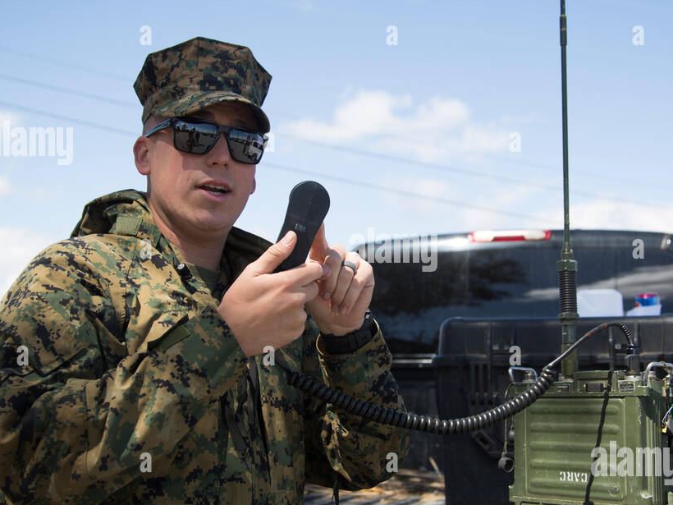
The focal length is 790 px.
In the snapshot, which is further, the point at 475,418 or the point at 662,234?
the point at 662,234

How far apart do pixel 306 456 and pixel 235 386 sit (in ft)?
1.63

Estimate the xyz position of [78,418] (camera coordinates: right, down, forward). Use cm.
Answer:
(-49, 32, 154)

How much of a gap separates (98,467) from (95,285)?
0.45 m

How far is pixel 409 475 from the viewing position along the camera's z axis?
4298mm

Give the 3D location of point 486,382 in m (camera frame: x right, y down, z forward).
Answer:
(0.53, 0.46, 2.72)

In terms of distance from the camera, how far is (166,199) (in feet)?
6.66

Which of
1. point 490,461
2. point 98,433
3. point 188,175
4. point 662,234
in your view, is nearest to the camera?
point 98,433

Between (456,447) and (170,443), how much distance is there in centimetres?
146

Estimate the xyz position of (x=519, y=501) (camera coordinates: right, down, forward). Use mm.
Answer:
(511, 697, 2154)

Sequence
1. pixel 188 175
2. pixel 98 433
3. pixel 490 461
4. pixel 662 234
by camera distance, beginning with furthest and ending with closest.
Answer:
pixel 662 234 > pixel 490 461 > pixel 188 175 > pixel 98 433

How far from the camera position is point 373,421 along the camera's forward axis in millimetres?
2064

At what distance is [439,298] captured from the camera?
4.52 m

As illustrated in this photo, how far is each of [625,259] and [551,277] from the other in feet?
1.29

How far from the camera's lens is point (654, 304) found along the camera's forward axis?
3552 millimetres

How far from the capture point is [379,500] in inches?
152

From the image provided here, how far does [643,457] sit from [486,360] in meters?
0.87

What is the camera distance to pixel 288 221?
72.3 inches

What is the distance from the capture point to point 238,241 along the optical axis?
2250mm

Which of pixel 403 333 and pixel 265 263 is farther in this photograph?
pixel 403 333

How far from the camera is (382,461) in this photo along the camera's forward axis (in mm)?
2123

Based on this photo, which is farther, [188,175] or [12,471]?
[188,175]

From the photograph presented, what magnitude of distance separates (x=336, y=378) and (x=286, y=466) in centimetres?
26
